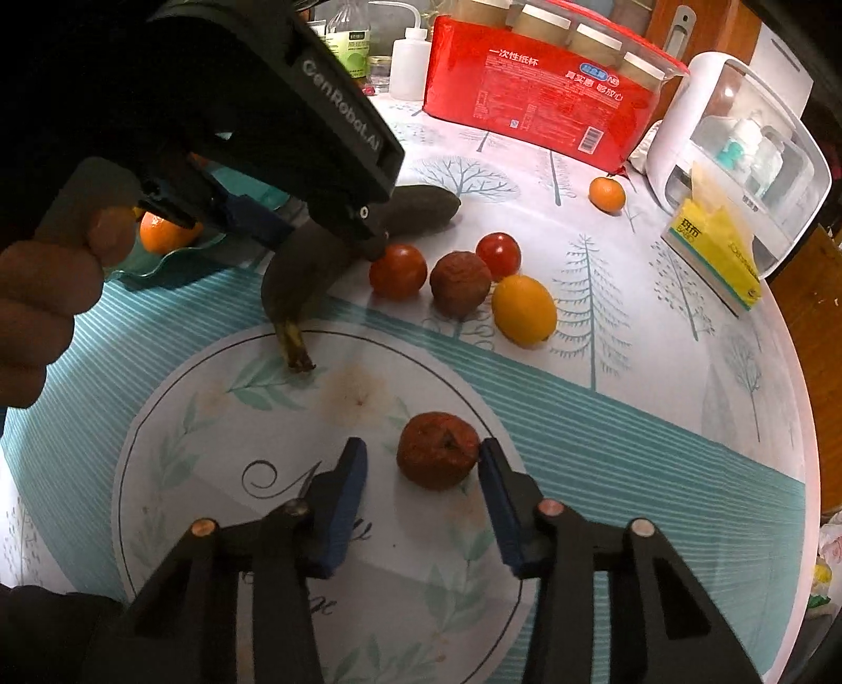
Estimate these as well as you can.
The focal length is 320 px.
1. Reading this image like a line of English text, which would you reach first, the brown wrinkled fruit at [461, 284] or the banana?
The banana
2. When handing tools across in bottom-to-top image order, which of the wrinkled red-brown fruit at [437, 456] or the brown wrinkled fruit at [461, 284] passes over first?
The wrinkled red-brown fruit
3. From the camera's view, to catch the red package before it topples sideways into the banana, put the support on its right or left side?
Left
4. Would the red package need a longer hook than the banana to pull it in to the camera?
Yes
